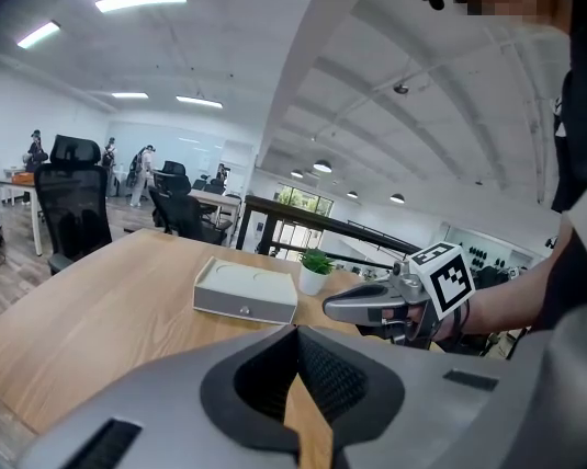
### Tell me the distance from the viewpoint to the surface at (443, 197). In m, please. No need to be exact.
Roughly 4.8 m from the viewpoint.

### The surface at (259, 119) closer than 2 m to the lens? Answer yes or no.
no

### How far does the camera sit from the surface at (202, 112) (m)? No need to be exact.
Approximately 3.9 m.

### Is it the surface at (312, 121) or the surface at (375, 157) that's closer to the camera?
The surface at (312, 121) is closer to the camera.

### Estimate, in the real 3D scene, the distance from the surface at (202, 112) to the surface at (443, 197). In m, please. No need to be exact.
8.5 m

### What depth would a depth sensor at the camera report for the surface at (338, 119) (m)? No need to be exact.
It's 3.8 m away.

### Is the surface at (433, 144) out past 7 m from the camera? Answer yes or no.
no

### distance the surface at (433, 144) and the surface at (338, 119)
In m, please. No need to be exact.
approx 2.6 m

